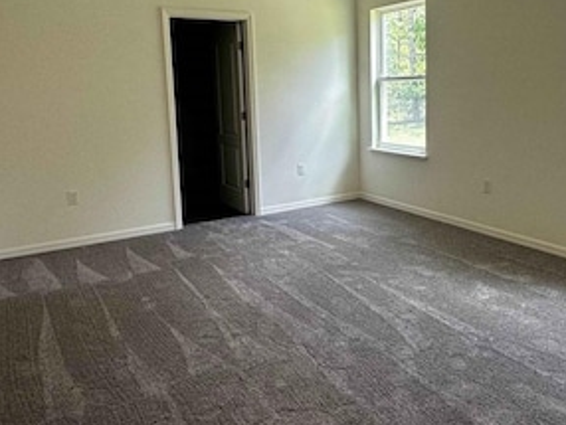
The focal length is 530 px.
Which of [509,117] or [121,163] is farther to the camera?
[121,163]

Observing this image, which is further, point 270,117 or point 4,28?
point 270,117

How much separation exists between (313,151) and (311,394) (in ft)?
11.8

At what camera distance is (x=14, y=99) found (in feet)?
14.1

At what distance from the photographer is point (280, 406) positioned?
7.63 ft

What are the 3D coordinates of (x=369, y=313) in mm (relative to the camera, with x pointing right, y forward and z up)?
(524, 3097, -566)

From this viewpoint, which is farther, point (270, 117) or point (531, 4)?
point (270, 117)

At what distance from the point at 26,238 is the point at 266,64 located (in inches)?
102

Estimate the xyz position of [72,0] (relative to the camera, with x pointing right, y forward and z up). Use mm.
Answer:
(-1664, 4312, 1733)

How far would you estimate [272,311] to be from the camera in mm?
3232

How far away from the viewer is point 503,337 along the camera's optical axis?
8.89ft

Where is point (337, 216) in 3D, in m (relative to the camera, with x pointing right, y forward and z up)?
(0.59, 5.30, -0.01)

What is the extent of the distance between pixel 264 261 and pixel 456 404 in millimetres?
2108

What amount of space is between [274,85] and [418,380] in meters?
3.61

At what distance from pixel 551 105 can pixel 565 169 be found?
1.58ft

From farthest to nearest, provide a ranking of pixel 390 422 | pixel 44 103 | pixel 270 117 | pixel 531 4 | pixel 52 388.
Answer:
pixel 270 117 → pixel 44 103 → pixel 531 4 → pixel 52 388 → pixel 390 422

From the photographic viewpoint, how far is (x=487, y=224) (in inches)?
174

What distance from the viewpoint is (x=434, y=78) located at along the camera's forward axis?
184 inches

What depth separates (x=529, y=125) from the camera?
3.86 m

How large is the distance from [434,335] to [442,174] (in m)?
2.37

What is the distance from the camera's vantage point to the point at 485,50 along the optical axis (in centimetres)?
409

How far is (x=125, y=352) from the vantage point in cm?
289

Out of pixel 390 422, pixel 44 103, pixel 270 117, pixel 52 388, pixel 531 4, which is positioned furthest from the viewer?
pixel 270 117
